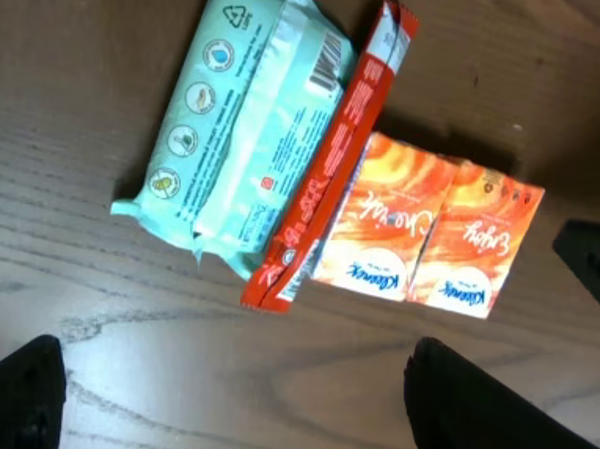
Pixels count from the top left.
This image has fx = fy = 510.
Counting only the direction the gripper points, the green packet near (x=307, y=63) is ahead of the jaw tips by 14cm.
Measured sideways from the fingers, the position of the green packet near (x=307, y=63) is 3cm right.
